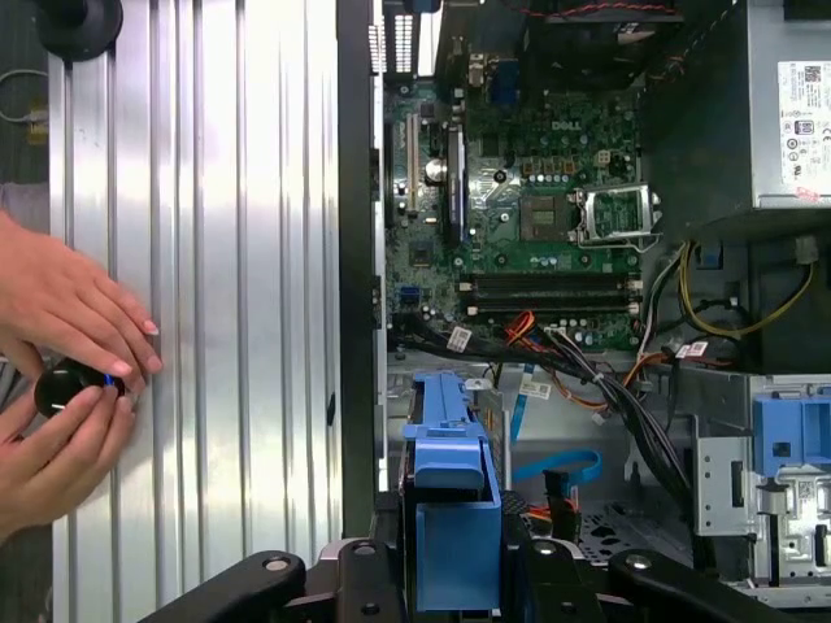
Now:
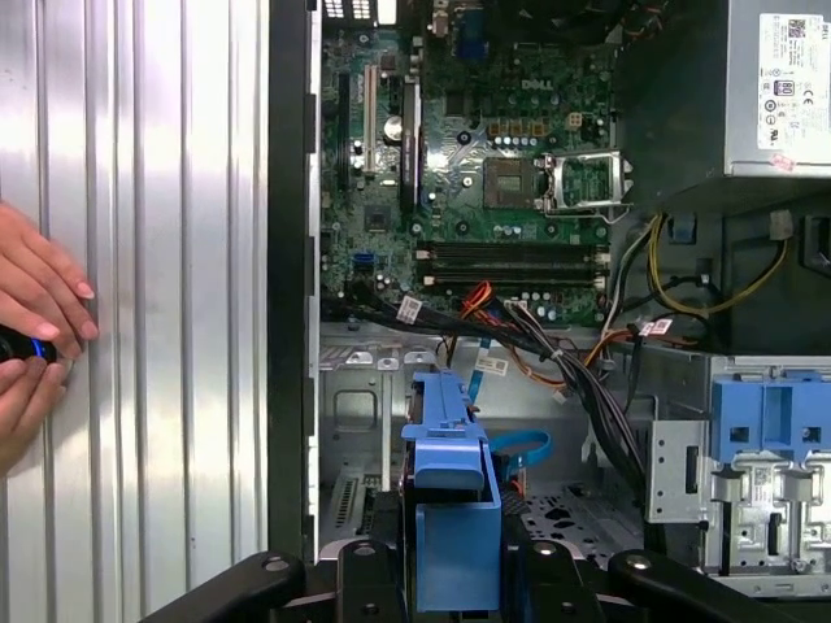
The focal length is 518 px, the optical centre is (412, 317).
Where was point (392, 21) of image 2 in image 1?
[430, 73]
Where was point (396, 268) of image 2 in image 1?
[440, 299]
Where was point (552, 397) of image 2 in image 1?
[592, 419]
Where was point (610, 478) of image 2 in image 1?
[652, 496]
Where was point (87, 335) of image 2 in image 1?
[152, 369]
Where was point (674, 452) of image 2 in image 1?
[719, 467]
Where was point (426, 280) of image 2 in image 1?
[470, 311]
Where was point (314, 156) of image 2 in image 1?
[379, 203]
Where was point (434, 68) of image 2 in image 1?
[470, 113]
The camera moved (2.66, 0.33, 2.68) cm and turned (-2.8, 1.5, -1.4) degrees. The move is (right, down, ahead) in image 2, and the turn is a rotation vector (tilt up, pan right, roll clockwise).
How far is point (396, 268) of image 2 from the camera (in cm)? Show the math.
In image 1: (440, 299)
Lens distortion: small
Corrected for the turn = (440, 299) rotated by (2.8, -1.5, 1.4) degrees = (427, 274)
Shift in x = 427 - 396 = 31 px
Pixels from centre = 427 - 412 = 15 px
Depth = (focal length * move right - pixels from centre * move ahead) / shift = (518 * 2.66 - 15 * 2.68) / 31 = (1377.88 - 40.2) / 31 = 1337.68 / 31 = 43.2 cm
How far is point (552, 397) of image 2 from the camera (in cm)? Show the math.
In image 1: (592, 419)
Lens distortion: small
Corrected for the turn = (592, 419) rotated by (2.8, -1.5, 1.4) degrees = (573, 396)
Shift in x = 573 - 552 = 21 px
Pixels from centre = 573 - 412 = 161 px
Depth = (focal length * move right - pixels from centre * move ahead) / shift = (518 * 2.66 - 161 * 2.68) / 21 = (1377.88 - 431.48) / 21 = 946.4 / 21 = 45.1 cm
